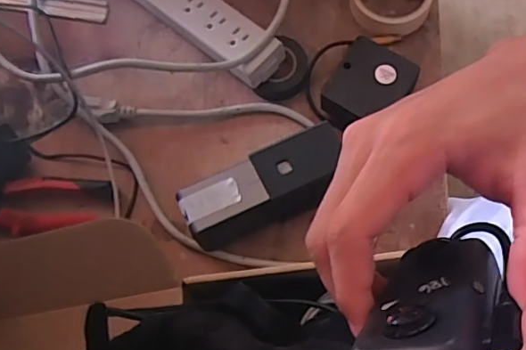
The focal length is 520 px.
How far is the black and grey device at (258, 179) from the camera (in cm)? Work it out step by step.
Edges: (184, 218), (341, 148)
True size ≈ 16.2 cm
Apparent size = √((341 − 184)² + (218 − 148)²) = 172 px
Depth = focal length × true size ÷ apparent size = 520 × 16.2 ÷ 172 = 49.0 cm
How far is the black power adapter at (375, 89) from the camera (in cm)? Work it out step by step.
Edges: (390, 49), (340, 131)
True size ≈ 9.6 cm
Apparent size = √((390 − 340)² + (131 − 49)²) = 96 px
Depth = focal length × true size ÷ apparent size = 520 × 9.6 ÷ 96 = 52.0 cm
